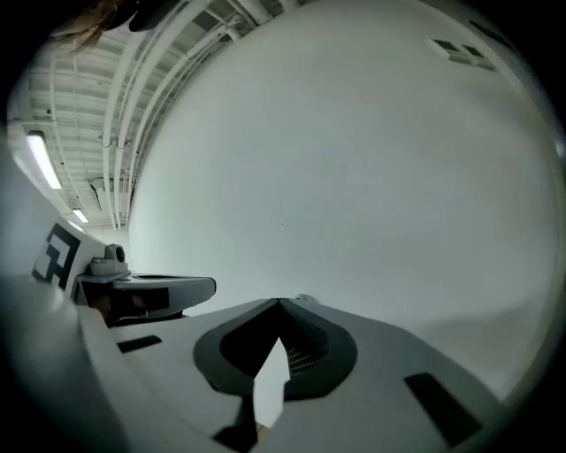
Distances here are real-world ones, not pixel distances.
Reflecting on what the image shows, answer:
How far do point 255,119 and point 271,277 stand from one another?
1.187ft

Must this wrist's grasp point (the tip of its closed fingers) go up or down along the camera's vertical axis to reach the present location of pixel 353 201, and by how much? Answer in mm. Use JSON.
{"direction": "up", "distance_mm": 92}

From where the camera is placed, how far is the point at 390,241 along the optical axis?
15.5 centimetres

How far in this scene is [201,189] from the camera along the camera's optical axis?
1.151 feet

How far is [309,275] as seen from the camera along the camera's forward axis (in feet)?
0.693

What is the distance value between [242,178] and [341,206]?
0.216 metres

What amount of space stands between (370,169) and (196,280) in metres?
0.259

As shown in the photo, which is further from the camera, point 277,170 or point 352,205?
point 277,170

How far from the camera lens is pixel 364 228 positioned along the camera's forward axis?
0.172 meters

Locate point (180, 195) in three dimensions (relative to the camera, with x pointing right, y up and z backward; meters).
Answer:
(-0.354, 0.115, -0.392)

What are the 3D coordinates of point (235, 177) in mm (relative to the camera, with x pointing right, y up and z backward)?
(-110, 119, -293)

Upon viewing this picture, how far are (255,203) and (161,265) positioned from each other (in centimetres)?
54.3

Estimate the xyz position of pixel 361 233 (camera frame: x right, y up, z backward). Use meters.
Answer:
(0.112, -0.007, -0.175)

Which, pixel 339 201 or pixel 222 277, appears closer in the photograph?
pixel 339 201

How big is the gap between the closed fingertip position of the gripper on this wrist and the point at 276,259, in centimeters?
13.6

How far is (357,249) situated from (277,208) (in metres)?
0.149

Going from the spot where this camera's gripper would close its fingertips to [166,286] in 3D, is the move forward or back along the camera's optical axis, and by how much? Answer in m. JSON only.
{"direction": "back", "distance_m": 0.021}

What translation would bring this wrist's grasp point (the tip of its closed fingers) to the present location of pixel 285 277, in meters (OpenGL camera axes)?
(0.012, -0.036, -0.127)

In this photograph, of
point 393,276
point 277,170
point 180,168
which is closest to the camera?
point 393,276

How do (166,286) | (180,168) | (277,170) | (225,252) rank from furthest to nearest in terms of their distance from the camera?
(180,168), (225,252), (277,170), (166,286)

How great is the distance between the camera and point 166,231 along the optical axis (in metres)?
0.425

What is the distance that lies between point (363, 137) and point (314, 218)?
152 millimetres

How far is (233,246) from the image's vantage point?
297 millimetres

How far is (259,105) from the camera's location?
0.853 ft

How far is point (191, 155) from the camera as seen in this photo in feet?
1.239

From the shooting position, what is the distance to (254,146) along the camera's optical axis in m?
0.267

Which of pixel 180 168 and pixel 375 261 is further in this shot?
pixel 180 168
